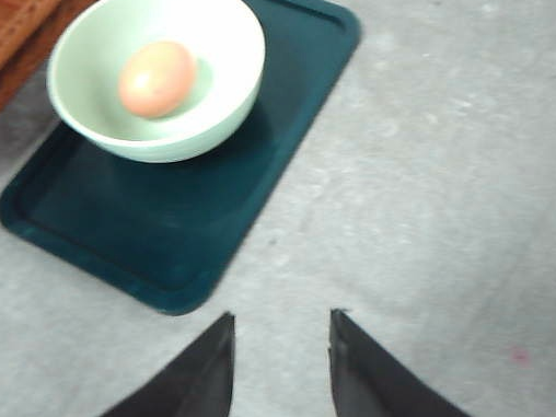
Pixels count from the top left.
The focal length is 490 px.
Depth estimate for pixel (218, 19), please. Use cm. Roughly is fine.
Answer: 34 centimetres
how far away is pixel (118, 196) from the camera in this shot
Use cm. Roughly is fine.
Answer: 34 centimetres
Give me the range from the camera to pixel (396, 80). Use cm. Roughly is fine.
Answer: 37 centimetres
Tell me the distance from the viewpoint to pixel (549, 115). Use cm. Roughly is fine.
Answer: 35 centimetres
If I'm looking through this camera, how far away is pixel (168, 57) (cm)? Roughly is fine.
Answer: 33 centimetres
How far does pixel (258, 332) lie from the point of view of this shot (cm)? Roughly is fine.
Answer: 29 centimetres
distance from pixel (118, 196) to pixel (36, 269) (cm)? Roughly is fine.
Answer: 7 centimetres
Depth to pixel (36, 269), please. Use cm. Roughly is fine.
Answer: 32 centimetres
